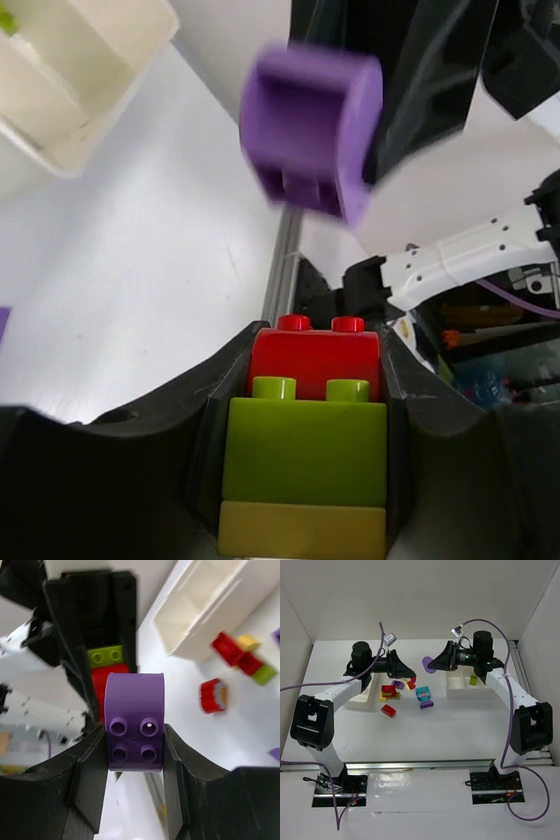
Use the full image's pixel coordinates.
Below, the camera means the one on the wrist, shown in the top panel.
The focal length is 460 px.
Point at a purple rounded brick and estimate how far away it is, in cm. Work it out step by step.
Location: (314, 130)
Edge pixels: (239, 120), (371, 140)
Apparent size = sqrt((371 - 239)**2 + (140 - 120)**2) = 134 px
True size ~ 4.2 cm
Distance = focal length * true size / apparent size = 460 * 4.2 / 134 = 14.4 cm
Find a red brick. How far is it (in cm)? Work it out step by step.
Location: (314, 363)
Edge pixels: (251, 355), (379, 360)
Apparent size = sqrt((379 - 251)**2 + (360 - 355)**2) = 128 px
True size ~ 3.1 cm
Distance = focal length * true size / apparent size = 460 * 3.1 / 128 = 11.1 cm
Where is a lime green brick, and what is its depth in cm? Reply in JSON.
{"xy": [305, 448], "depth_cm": 8.9}
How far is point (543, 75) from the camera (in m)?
0.274
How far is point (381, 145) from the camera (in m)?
0.152
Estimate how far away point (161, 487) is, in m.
0.061
